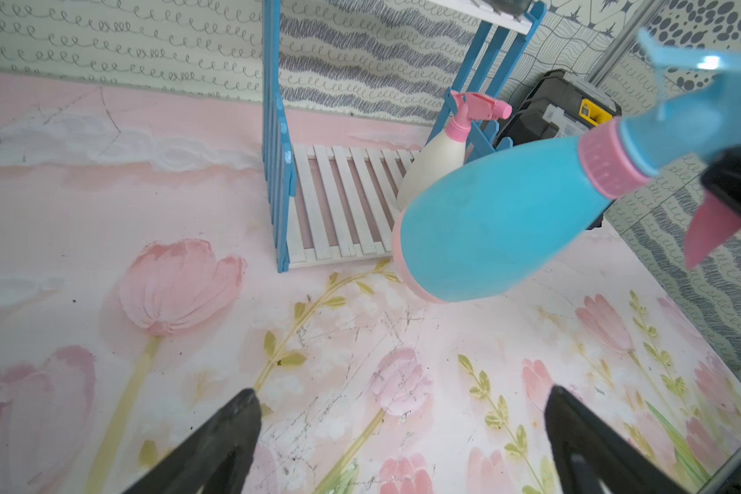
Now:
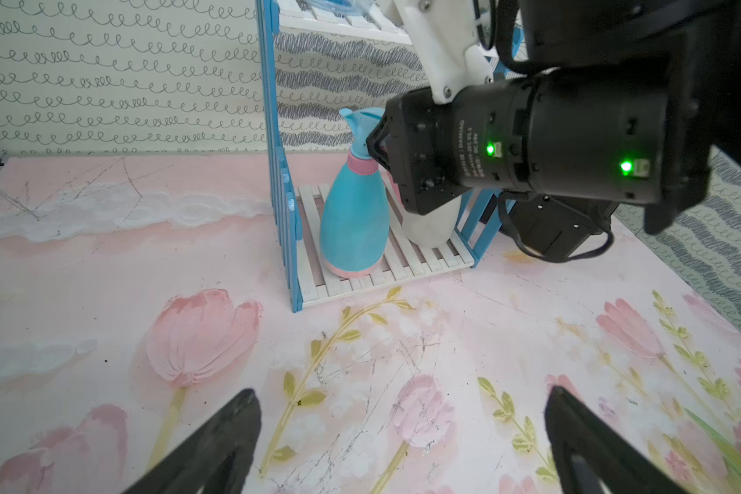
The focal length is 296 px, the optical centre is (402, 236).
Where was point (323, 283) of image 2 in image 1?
[311, 246]
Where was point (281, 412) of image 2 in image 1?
[259, 370]
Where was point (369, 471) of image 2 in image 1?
[345, 434]
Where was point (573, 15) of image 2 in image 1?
moved
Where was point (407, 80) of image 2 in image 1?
[416, 47]
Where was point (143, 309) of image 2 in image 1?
[117, 252]
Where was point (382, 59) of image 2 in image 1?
[393, 19]
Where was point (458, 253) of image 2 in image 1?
hidden
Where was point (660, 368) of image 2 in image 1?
[628, 362]
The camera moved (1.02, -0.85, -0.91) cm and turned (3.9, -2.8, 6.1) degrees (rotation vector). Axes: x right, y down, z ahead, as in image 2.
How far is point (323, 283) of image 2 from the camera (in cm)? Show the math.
Match in image 1: (311, 246)
Lens distortion: small
Without the rotation = (311, 246) rotated by (-3.9, 2.8, -6.1) degrees = (329, 275)
Shift in y = 275 − 283 = -8 px, too small to triangulate
Depth by eye ≈ 39.2 cm
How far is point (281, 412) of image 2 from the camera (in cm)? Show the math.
Match in image 1: (259, 370)
Lens distortion: small, but non-square pixels can throw off triangulation
Depth by eye ≈ 30.0 cm
